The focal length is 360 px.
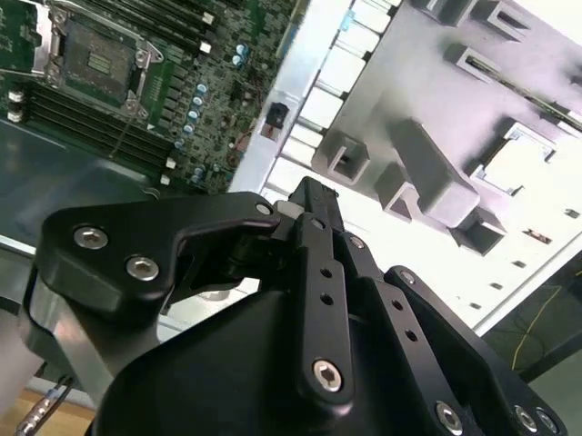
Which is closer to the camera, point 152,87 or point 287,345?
point 287,345

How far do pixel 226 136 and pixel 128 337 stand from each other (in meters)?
0.30

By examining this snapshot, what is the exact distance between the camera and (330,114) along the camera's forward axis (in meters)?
0.35

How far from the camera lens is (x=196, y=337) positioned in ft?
0.22

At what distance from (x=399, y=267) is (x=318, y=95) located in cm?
25.7

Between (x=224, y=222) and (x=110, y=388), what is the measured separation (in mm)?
51

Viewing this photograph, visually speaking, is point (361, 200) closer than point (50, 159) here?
No

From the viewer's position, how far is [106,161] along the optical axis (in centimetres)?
36.8

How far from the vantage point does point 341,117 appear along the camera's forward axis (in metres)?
0.35

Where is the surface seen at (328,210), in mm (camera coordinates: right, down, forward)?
(15, -2, 140)

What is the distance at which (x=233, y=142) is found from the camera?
351mm

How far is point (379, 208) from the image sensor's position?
1.312 feet

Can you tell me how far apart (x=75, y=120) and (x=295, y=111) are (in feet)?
0.88

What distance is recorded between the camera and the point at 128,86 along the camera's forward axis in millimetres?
326

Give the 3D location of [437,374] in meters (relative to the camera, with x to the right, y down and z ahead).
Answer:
(0.031, 0.033, 0.074)

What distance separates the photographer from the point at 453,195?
0.746ft

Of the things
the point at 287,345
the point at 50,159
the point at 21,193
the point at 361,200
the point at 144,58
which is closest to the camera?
the point at 287,345

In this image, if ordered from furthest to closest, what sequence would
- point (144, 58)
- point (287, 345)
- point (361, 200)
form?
point (361, 200)
point (144, 58)
point (287, 345)

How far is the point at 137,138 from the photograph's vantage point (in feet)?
1.16

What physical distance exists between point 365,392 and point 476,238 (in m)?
0.37

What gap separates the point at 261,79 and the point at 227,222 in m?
0.25

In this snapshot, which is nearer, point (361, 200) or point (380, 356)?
point (380, 356)

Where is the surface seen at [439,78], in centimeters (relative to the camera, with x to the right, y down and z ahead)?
(13.5, -12.4, 32.2)
